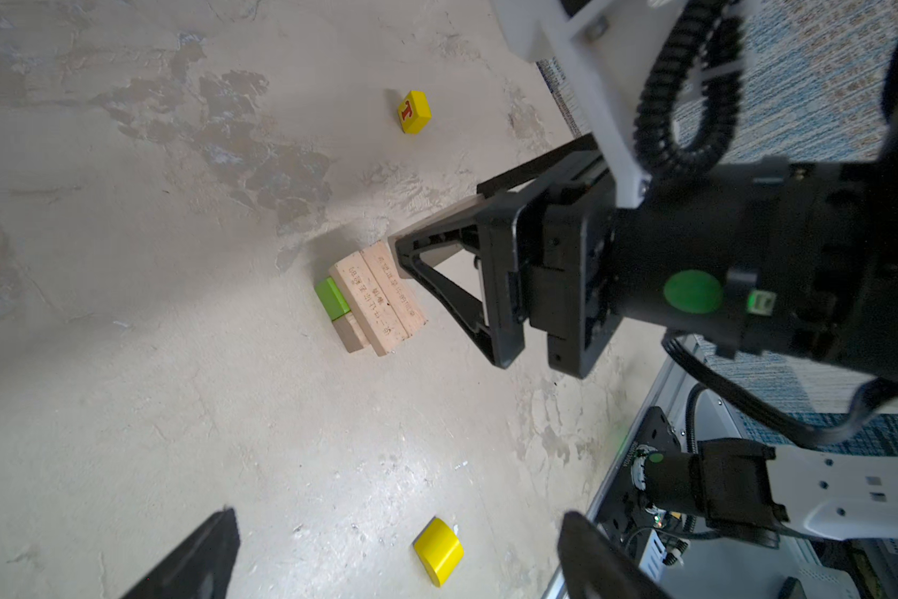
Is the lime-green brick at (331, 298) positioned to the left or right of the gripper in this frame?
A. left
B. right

A

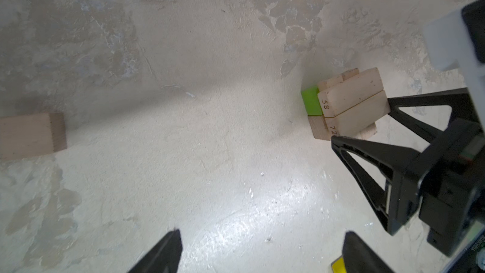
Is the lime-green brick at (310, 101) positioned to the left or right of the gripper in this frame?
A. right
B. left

A

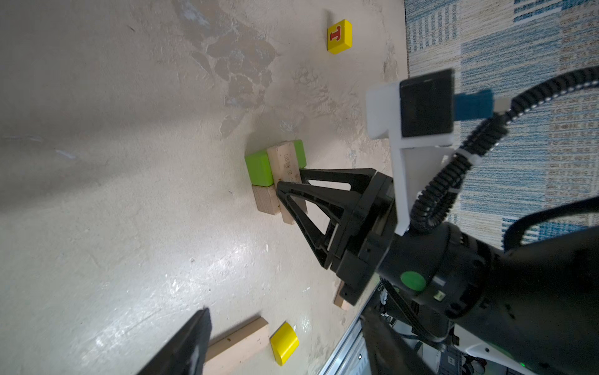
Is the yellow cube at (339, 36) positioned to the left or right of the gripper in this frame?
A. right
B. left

A

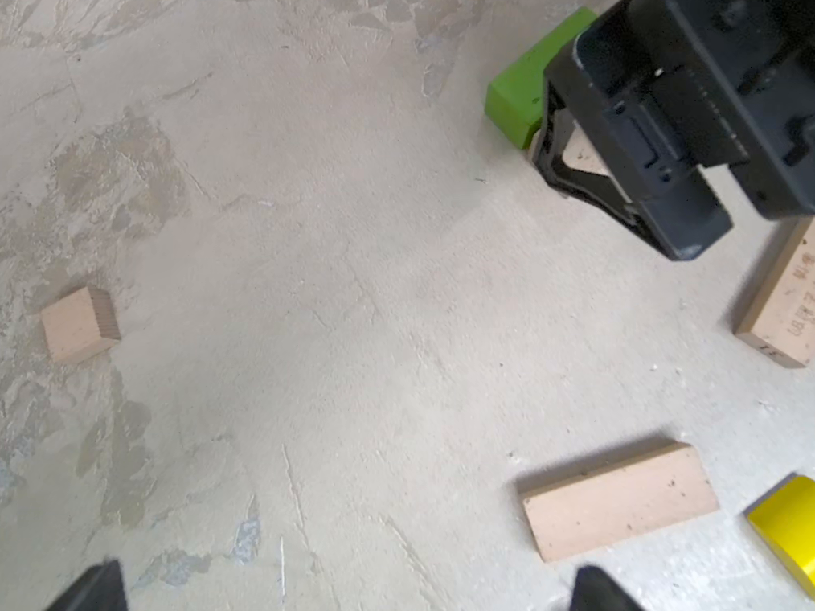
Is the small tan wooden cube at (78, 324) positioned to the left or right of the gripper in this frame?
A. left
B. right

A

